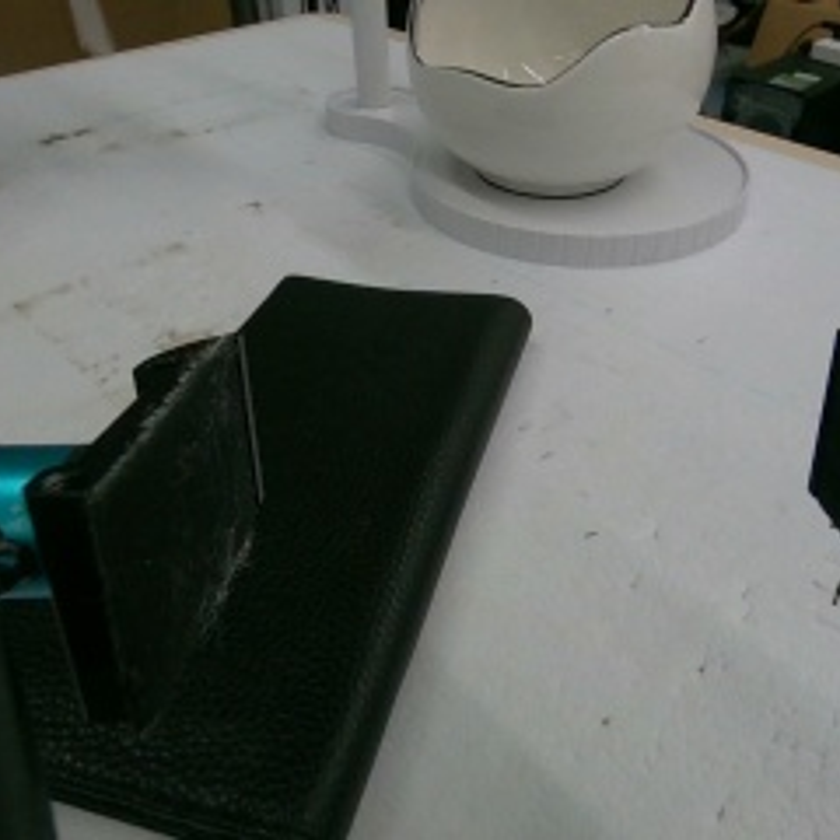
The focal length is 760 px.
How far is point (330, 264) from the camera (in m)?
0.33
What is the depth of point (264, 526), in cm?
19.2
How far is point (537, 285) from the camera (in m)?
0.32
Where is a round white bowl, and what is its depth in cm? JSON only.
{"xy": [561, 82], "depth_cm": 28.8}
